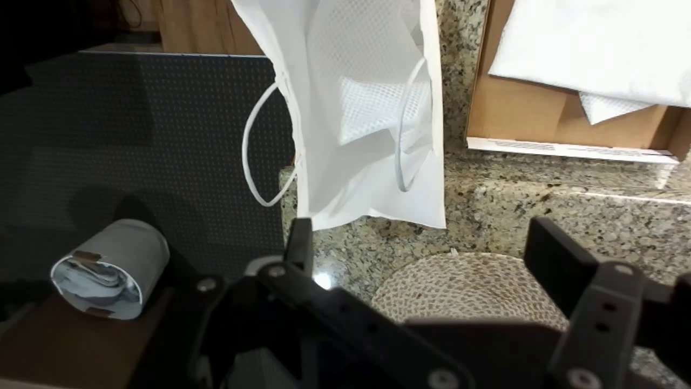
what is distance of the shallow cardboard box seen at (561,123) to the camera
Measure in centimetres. Around 63.9 cm.
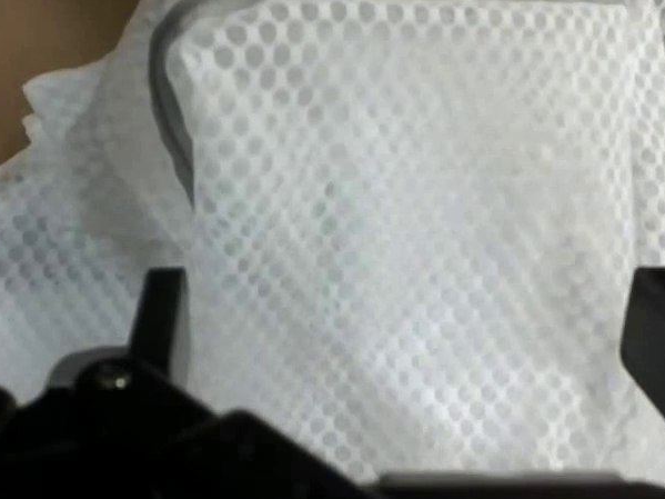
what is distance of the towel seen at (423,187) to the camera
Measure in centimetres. Around 21.5 cm.
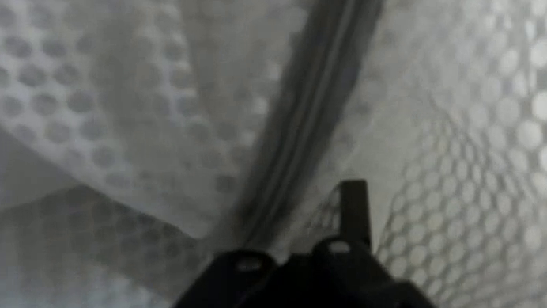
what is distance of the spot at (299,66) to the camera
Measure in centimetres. Around 12.9 cm.
